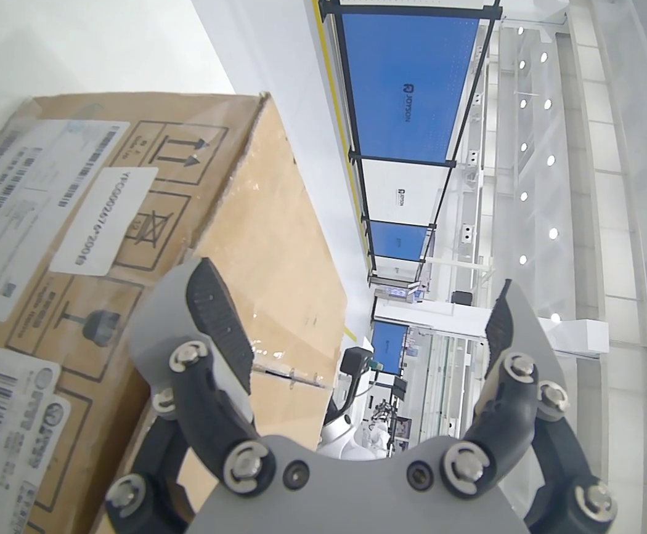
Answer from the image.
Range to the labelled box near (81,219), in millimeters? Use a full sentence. The labelled box near (81,219) lies at roughly 129 mm from the camera.
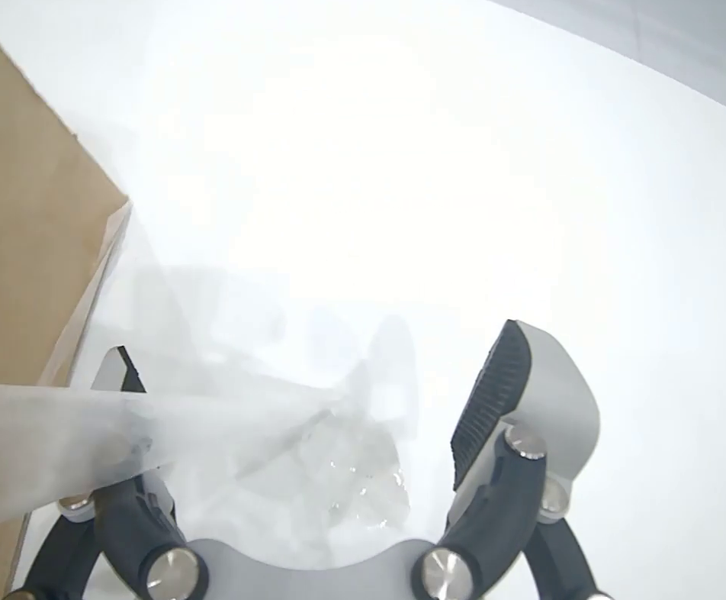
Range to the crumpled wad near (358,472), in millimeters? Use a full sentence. The crumpled wad near (358,472) lies at roughly 174 mm from the camera.
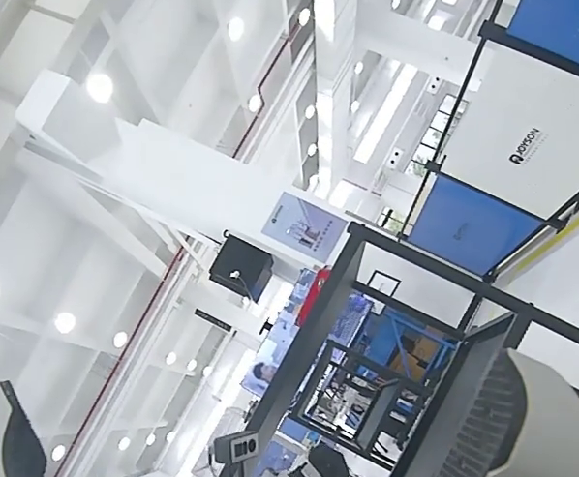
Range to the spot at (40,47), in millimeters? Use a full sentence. The spot at (40,47) lies at roughly 3090 mm from the camera.
